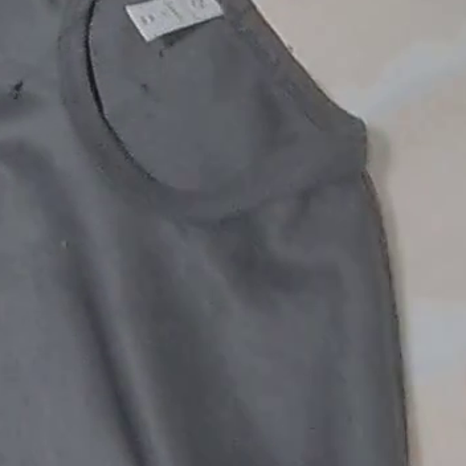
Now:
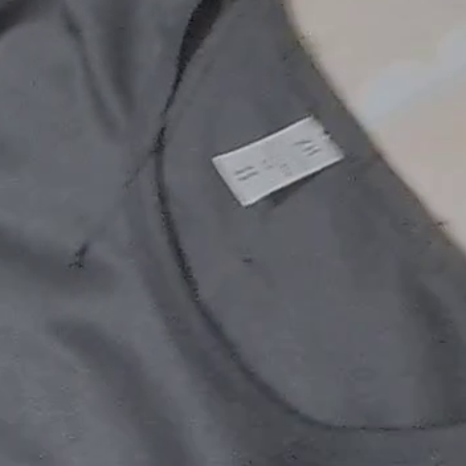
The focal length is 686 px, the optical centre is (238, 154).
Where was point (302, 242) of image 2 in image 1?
[186, 70]
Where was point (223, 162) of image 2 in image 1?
[133, 11]
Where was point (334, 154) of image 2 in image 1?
[218, 9]
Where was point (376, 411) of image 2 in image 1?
[221, 178]
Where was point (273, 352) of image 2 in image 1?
[152, 145]
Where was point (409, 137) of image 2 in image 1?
out of view
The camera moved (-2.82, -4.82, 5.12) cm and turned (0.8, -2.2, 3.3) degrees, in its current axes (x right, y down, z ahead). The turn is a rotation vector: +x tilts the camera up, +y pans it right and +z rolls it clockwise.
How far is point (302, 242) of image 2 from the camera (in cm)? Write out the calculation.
Same point in image 1: (186, 70)
Lens distortion: small
Without the rotation = (186, 70) rotated by (-0.8, 2.2, -3.3) degrees = (208, 82)
Disparity in y = 82 − 242 = -160 px
Pixels from centre = 82 − 154 = -72 px
Depth = (focal length × move down − pixels from centre × move ahead) / disparity = (686 × (-4.82) − (-72) × 5.12) / (-160) = (-3306.52 − (-368.64)) / (-160) = -2937.88 / (-160) = 18.4 cm
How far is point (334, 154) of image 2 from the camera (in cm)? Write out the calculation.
Same point in image 1: (218, 9)
Lens distortion: small
Without the rotation = (218, 9) rotated by (-0.8, 2.2, -3.3) degrees = (236, 20)
Disparity in y = 20 − 154 = -134 px
Pixels from centre = 20 − 154 = -134 px
Depth = (focal length × move down − pixels from centre × move ahead) / disparity = (686 × (-4.82) − (-134) × 5.12) / (-134) = (-3306.52 − (-686.08)) / (-134) = -2620.44 / (-134) = 19.6 cm
